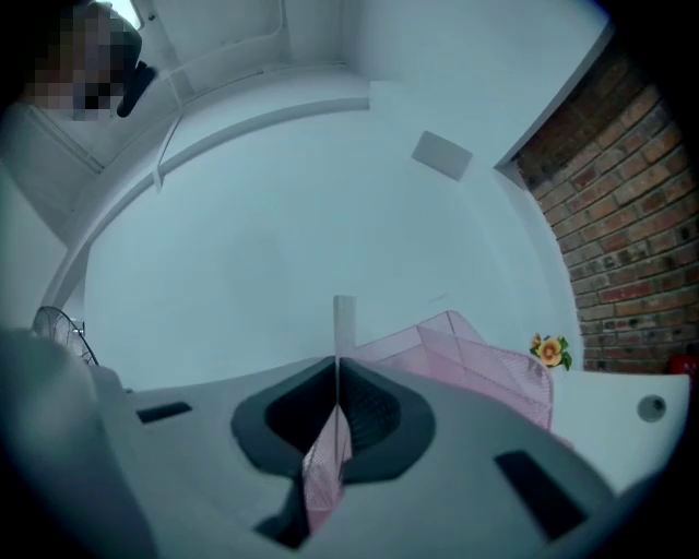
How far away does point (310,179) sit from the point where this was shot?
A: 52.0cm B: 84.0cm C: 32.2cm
A: 52.0cm
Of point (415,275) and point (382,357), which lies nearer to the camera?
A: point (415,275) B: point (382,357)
B: point (382,357)
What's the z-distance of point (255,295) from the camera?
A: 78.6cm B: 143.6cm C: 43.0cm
C: 43.0cm
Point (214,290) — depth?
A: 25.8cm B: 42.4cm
B: 42.4cm
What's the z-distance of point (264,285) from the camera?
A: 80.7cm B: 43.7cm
B: 43.7cm
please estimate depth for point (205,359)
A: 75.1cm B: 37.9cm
B: 37.9cm
